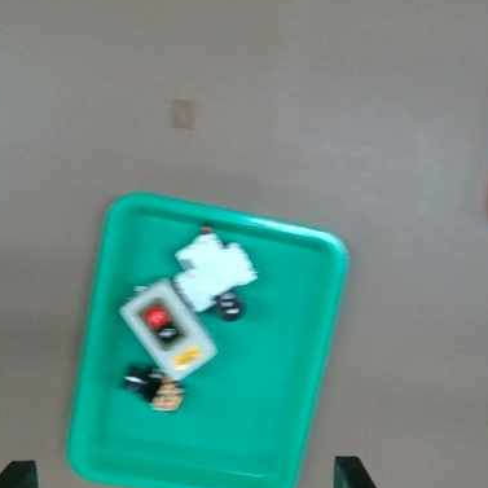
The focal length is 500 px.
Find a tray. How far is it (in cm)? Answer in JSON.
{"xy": [232, 447], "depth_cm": 59.9}
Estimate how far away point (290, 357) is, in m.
0.585
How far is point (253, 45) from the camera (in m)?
0.534
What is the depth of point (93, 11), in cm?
51.9
